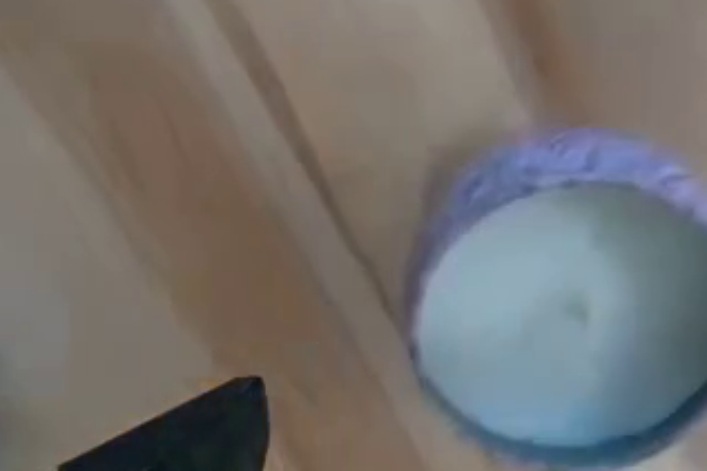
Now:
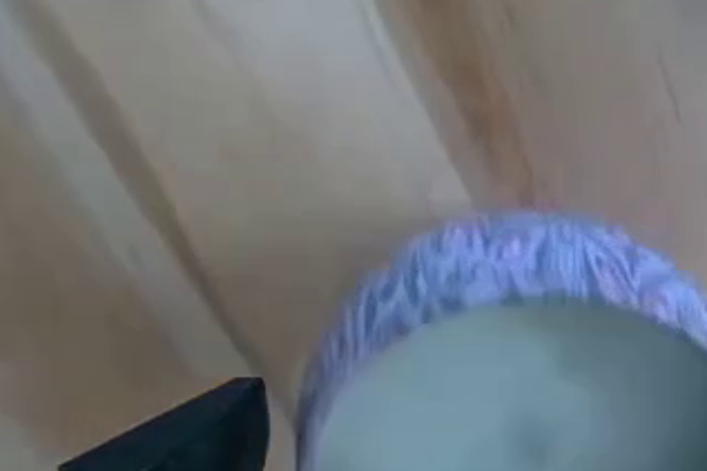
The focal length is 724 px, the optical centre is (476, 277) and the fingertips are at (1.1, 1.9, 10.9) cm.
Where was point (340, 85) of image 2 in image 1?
[435, 32]
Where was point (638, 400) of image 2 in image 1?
[654, 264]
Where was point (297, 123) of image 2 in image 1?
[401, 61]
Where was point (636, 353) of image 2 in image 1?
[656, 230]
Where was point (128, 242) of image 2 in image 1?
[267, 152]
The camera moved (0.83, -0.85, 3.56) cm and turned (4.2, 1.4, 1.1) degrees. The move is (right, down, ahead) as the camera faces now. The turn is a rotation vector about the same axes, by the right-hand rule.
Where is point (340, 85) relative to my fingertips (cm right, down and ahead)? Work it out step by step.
In image 1: (435, 32)
Lens distortion: small
With the camera's turn undone = (435, 32) rotated by (-4.2, -1.4, -1.1) degrees = (414, 90)
Shift in x = 414 − 340 = 74 px
Pixels from centre = 414 − 476 = -62 px
Depth = (focal length × move right − pixels from centre × move ahead) ÷ shift = (724 × 0.83 − (-62) × 3.56) ÷ 74 = (600.92 − (-220.72)) ÷ 74 = 821.64 ÷ 74 = 11.1 cm
Right of the camera = (x − centre x) × depth ÷ focal length = (340 − 476) × 11.1 ÷ 724 = -2.1 cm
Down from the camera = (y − centre y) × depth ÷ focal length = (85 − 277) × 11.1 ÷ 724 = -2.9 cm
Offset = (right, down, depth) − fingertips = (-2.1, -2.9, 11.1) − (1.1, 1.9, 10.9) = (-3.2, -4.8, 0.2) cm
Would the fingertips close on that exact spot? no
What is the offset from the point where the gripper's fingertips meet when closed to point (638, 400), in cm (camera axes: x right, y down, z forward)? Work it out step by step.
In image 1: (654, 264)
Lens distortion: small
With the camera's turn undone = (654, 264) rotated by (-4.2, -1.4, -1.1) degrees = (636, 314)
Shift in y = 314 − 400 = -86 px
Pixels from centre = 314 − 277 = 37 px
Depth = (focal length × move down − pixels from centre × move ahead) ÷ shift = (724 × (-0.85) − 37 × 3.56) ÷ (-86) = (-615.4 − 131.72) ÷ (-86) = -747.12 ÷ (-86) = 8.7 cm
Right of the camera = (x − centre x) × depth ÷ focal length = (638 − 476) × 8.7 ÷ 724 = 1.9 cm
Down from the camera = (y − centre y) × depth ÷ focal length = (400 − 277) × 8.7 ÷ 724 = 1.5 cm
Offset = (right, down, depth) − fingertips = (1.9, 1.5, 8.7) − (1.1, 1.9, 10.9) = (0.8, -0.4, -2.2) cm
Would the fingertips close on that exact spot? maybe
